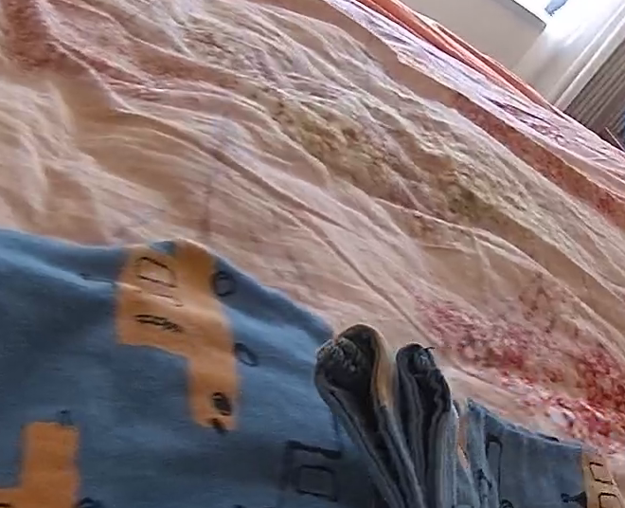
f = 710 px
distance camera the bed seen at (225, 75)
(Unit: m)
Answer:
0.421 m
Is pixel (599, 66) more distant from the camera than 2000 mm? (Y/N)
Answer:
Y
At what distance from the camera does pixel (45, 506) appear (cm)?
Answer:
16.6 cm
